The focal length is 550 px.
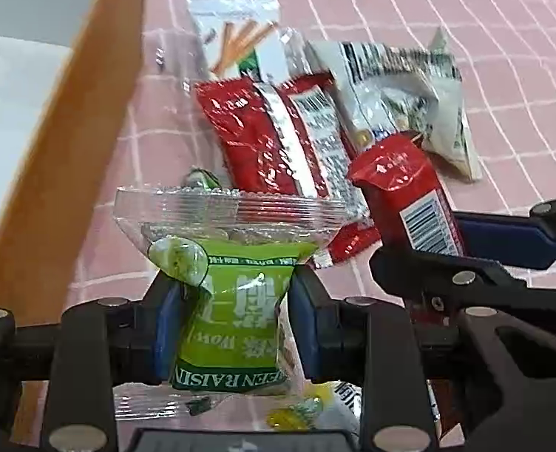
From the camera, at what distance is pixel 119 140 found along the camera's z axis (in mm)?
326

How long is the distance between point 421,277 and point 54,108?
0.480ft

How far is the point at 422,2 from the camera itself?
0.449 meters

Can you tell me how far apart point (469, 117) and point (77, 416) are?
14.93 inches

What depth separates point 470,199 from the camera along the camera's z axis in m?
0.351

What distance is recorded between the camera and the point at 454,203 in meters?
0.346

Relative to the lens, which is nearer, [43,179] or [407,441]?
[407,441]

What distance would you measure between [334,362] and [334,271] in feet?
0.690

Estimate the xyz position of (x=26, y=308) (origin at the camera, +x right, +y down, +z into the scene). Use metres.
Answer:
(-0.101, 0.036, 0.207)

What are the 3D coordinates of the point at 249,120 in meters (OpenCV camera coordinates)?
(-0.016, -0.060, 0.309)

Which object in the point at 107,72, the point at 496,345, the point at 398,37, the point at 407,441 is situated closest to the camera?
the point at 407,441

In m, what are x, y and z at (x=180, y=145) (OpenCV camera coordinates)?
(-0.060, -0.049, 0.332)

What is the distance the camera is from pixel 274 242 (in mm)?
149

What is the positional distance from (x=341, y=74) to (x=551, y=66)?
23.6cm

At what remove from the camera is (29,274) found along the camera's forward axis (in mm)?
202

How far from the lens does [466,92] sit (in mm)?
401

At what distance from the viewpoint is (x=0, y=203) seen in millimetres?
291

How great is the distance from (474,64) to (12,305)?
1.254 feet

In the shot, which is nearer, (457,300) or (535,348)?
(535,348)

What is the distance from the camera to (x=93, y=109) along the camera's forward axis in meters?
0.253

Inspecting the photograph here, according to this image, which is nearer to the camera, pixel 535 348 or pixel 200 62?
pixel 535 348

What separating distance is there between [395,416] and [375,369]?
0.042 feet

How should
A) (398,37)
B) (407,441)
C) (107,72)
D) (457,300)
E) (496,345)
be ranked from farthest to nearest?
(398,37) > (107,72) > (457,300) > (496,345) > (407,441)
